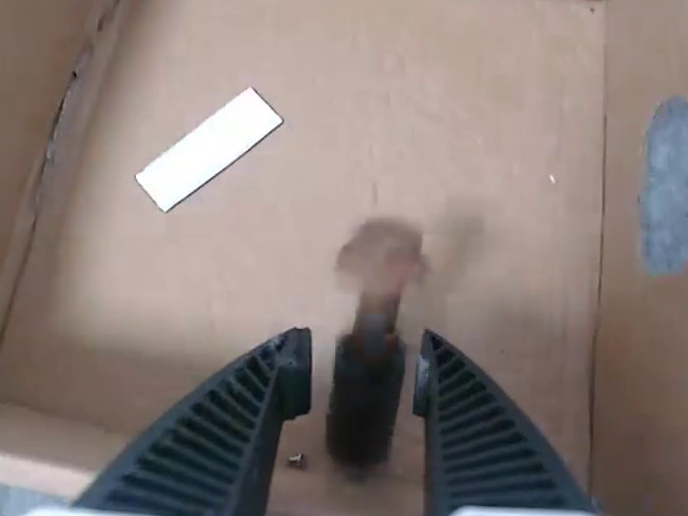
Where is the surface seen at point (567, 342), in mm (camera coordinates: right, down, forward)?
(68, 26, 171)

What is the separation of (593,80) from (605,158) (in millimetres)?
34

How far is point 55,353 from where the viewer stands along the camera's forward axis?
17.6 centimetres

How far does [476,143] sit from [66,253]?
0.141 metres

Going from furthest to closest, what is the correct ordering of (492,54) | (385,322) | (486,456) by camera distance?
1. (492,54)
2. (385,322)
3. (486,456)

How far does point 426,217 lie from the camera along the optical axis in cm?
18.5

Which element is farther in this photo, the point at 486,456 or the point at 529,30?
the point at 529,30

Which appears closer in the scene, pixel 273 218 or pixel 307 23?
pixel 273 218

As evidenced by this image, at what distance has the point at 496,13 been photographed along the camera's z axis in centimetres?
20.7

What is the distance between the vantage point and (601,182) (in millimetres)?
184

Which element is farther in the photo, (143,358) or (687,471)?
(143,358)

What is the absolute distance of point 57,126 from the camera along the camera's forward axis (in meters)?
0.196

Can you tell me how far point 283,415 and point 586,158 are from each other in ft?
0.443

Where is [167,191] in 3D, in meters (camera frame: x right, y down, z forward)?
(-0.059, -0.022, 0.190)

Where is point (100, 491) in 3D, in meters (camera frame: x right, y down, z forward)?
(-0.034, 0.033, 0.080)

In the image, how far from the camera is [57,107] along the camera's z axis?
19.6cm

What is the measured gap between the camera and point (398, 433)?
6.60 inches

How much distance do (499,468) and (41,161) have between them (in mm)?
174

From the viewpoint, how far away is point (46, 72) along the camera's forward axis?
7.40 inches

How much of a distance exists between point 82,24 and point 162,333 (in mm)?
116

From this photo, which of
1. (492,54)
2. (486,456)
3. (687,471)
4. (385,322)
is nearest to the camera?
(486,456)

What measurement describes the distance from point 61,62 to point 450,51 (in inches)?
5.34

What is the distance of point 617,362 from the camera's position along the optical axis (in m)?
0.154
